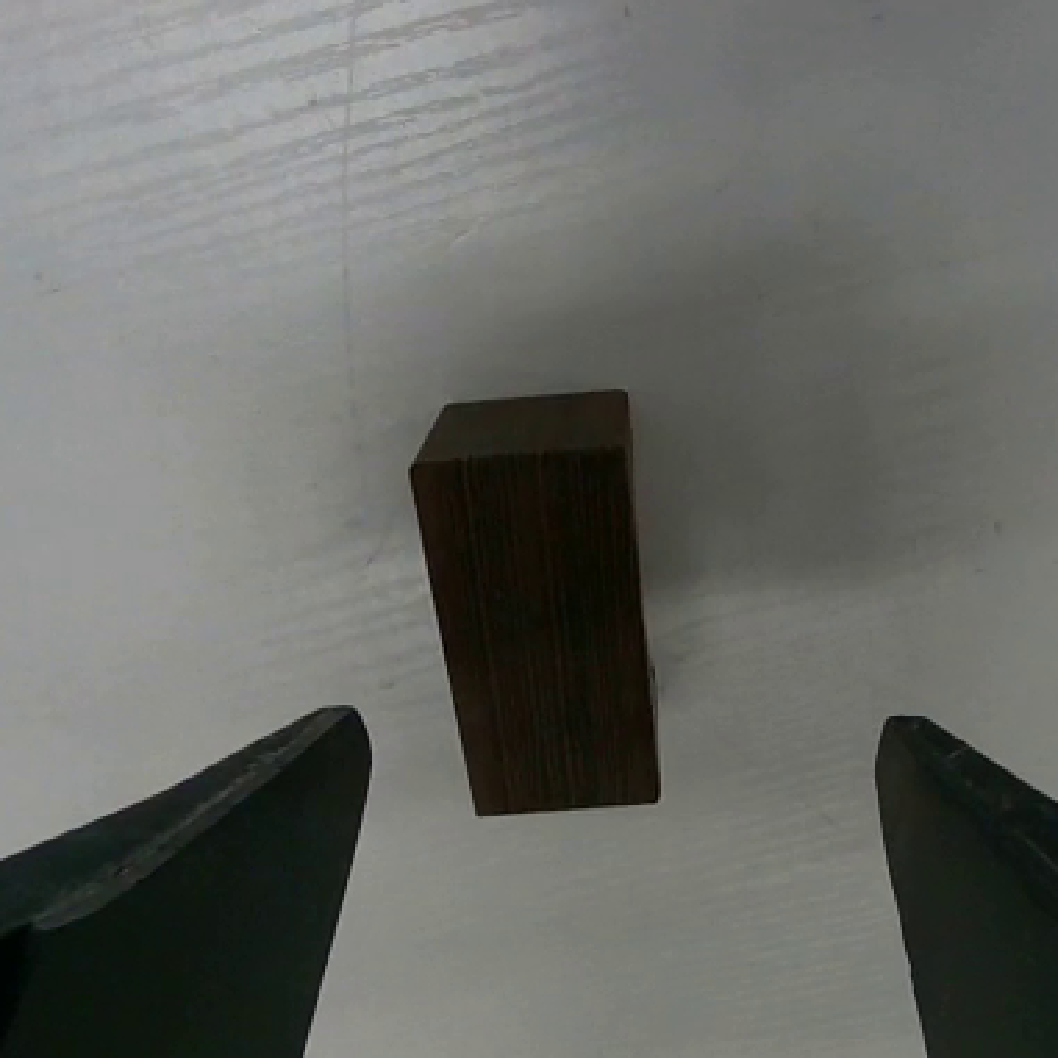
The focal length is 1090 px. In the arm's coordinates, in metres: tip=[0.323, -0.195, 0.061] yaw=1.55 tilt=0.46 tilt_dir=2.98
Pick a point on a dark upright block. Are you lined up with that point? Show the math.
Dark upright block: at (540, 609)
Going straight down, the gripper lands at: (618, 693)
Gap right in the picture ≈ -0.010 m
Gap up in the picture ≈ 0.014 m
Picture right, in the arm's axes = (cos(yaw), sin(yaw)) = (cos(1.55), sin(1.55)) = (0.021, 1.000)
Picture up, in the arm's axes = (-sin(yaw), cos(yaw)) = (-1.000, 0.021)
Move = gap right × picture right + gap up × picture up = -0.010 × (0.021, 1.000) + 0.014 × (-1.000, 0.021) = (-0.014, -0.010) m
Goal = tip + move = (0.323, -0.195) + (-0.014, -0.010) = (0.309, -0.205) m
Distance to move = √((-0.014)² + (-0.010)²) = 0.017 m
Lined up (within 0.02 m)? 0.017 < 0.02, so yes
